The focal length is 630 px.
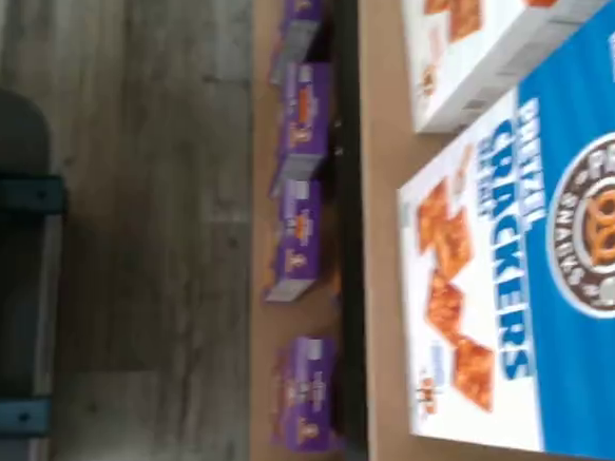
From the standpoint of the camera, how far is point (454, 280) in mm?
295

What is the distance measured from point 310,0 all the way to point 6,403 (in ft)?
2.16

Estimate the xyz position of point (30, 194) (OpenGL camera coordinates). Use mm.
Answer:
(-303, 39, -707)

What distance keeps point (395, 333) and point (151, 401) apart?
29.36 inches

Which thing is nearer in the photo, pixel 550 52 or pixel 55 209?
pixel 550 52

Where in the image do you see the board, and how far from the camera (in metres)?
[383,298], 0.363 metres

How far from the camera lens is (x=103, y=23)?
46.28 inches

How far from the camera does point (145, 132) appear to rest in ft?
3.72

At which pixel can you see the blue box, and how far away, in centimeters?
[541, 276], 22.7 centimeters

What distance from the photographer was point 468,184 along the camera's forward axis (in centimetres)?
28.8

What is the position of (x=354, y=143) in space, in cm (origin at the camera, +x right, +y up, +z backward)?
(3.1, 5.7, -41.7)

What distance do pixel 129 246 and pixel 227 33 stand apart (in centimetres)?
44.9

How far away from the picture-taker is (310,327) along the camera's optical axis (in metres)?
1.02

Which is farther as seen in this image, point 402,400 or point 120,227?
point 120,227

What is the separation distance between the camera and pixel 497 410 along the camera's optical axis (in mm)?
252

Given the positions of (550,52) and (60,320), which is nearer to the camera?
(550,52)

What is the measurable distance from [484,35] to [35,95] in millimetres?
988

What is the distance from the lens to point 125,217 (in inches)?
42.67

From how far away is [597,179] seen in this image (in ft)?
0.67
